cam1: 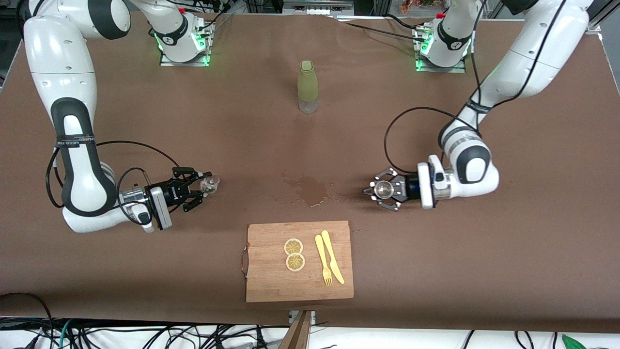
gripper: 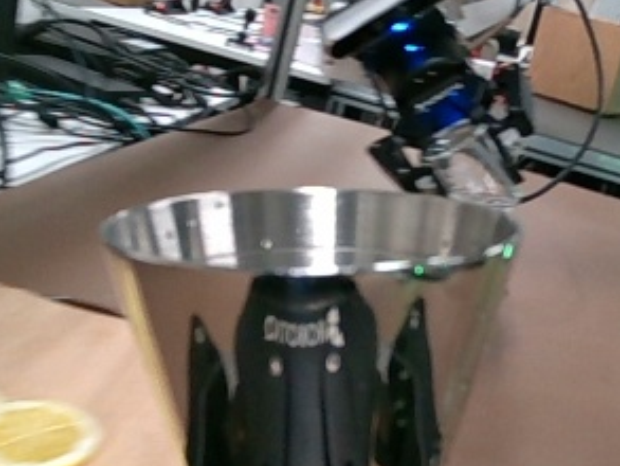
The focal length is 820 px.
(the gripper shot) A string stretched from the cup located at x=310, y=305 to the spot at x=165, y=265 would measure 0.016 m.
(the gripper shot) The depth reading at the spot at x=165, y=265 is 0.089 m.
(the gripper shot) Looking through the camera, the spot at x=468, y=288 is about 0.092 m away.
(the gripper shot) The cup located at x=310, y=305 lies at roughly 0.084 m from the camera.
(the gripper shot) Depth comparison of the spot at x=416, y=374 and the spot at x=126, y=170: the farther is the spot at x=126, y=170.
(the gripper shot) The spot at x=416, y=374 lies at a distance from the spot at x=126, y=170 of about 0.838 m.
